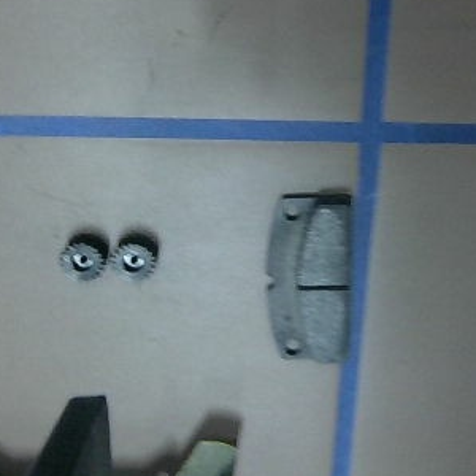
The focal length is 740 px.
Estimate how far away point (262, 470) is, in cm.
40.0
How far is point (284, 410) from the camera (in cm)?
38.8
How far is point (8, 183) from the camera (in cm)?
34.6
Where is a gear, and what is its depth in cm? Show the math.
Pixel: (83, 261)
Edges: (59, 261), (103, 261)
Size in the image = 103 − 59 = 44 px
Actual size ≈ 2.2 cm
Distance = focal length × actual size / size in the image = 740 × 2.2 / 44 = 37.0 cm
